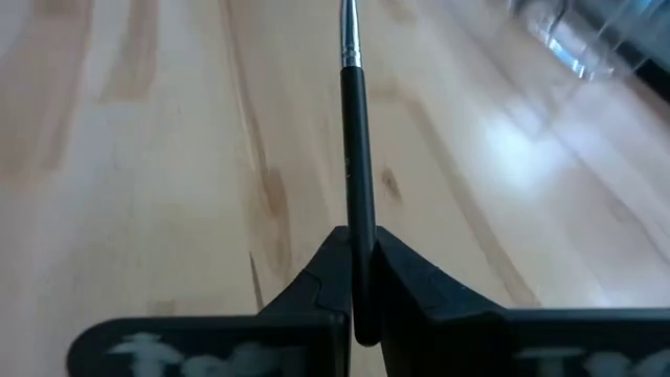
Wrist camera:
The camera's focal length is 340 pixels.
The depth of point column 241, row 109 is 21.4 cm.
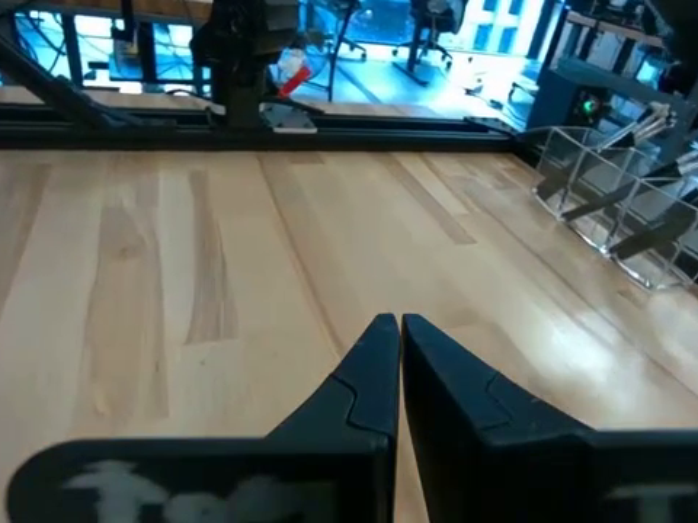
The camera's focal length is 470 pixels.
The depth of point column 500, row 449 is 5.4 cm.
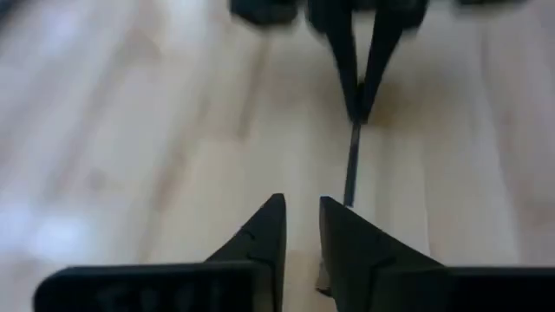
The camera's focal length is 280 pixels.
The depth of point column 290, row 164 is 20.3 cm.
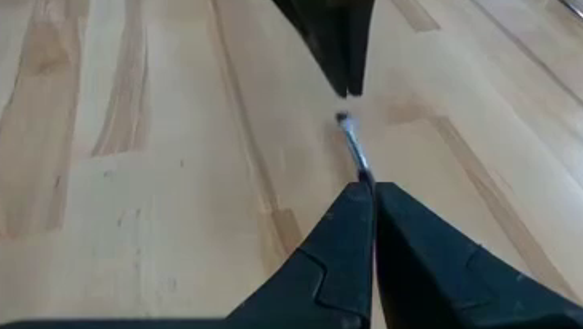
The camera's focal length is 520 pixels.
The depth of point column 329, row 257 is 7.3 cm.
